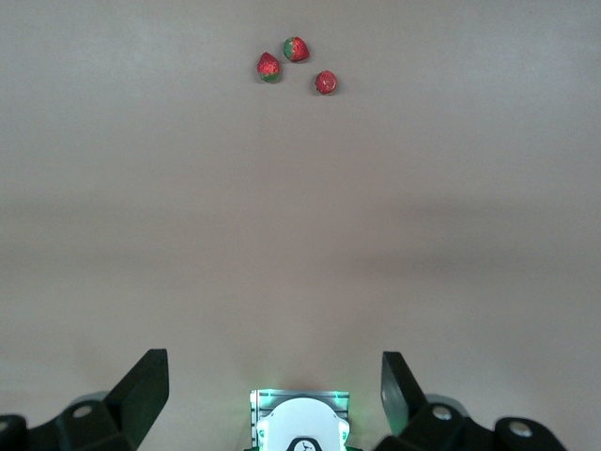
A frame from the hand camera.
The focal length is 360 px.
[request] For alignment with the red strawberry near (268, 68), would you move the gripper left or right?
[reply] left
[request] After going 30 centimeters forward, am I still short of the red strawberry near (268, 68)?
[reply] Yes
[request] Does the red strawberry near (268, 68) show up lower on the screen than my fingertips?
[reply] No
